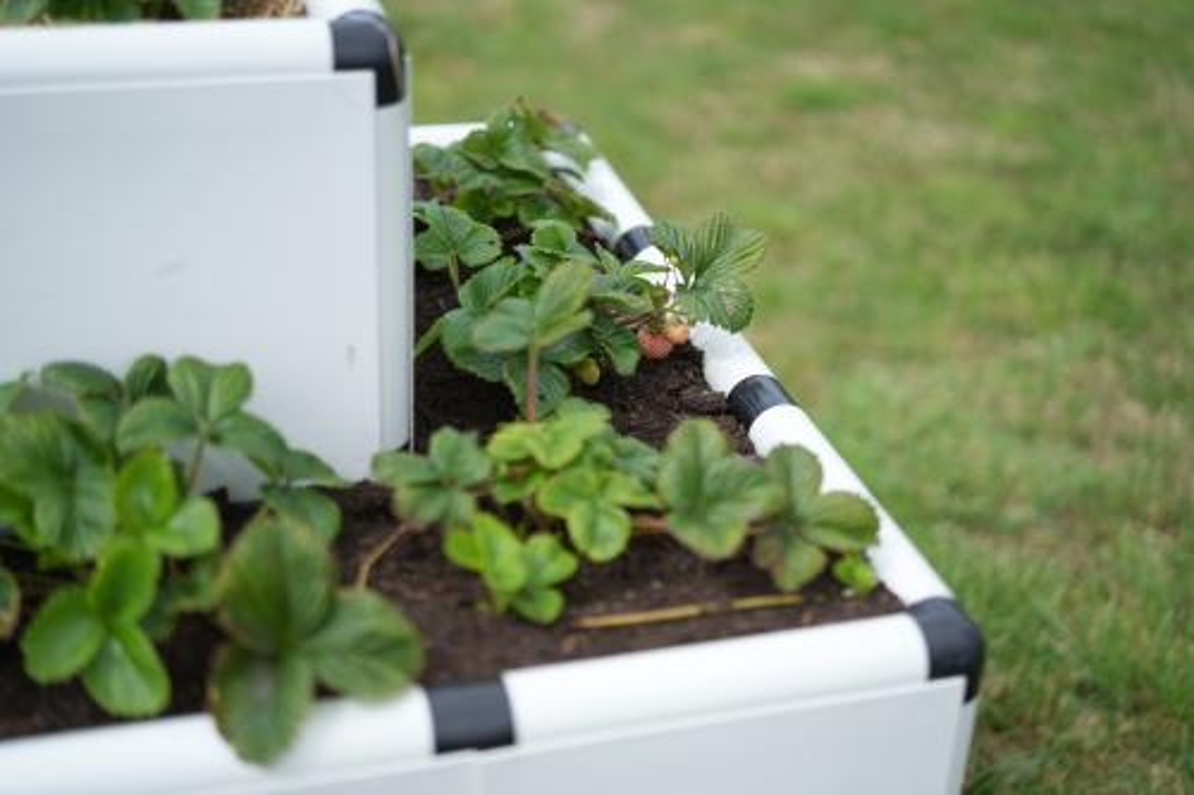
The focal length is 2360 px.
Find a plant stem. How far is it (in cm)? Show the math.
Position in the image: (684, 612)
Endpoints: (574, 626), (803, 598)
Apparent span = √((803 − 574)² + (626 − 598)²) = 231 px
Real span ≈ 12.3 cm
Distance = focal length × real span / apparent span = 2360 × 12.3 / 231 = 125.7 cm
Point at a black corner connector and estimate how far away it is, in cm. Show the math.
Position in the image: (951, 641)
Endpoints: (927, 600), (977, 693)
Apparent span = √((977 − 927)² + (693 − 600)²) = 106 px
Real span ≈ 5.5 cm
Distance = focal length × real span / apparent span = 2360 × 5.5 / 106 = 122.5 cm
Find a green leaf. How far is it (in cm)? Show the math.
Position in the image: (275, 586)
Endpoints: (259, 650), (292, 521)
Apparent span = √((292 − 259)² + (650 − 521)²) = 133 px
Real span ≈ 6.6 cm
Distance = focal length × real span / apparent span = 2360 × 6.6 / 133 = 117.1 cm
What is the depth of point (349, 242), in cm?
129.5
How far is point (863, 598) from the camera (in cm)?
127.3
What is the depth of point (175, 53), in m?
1.223
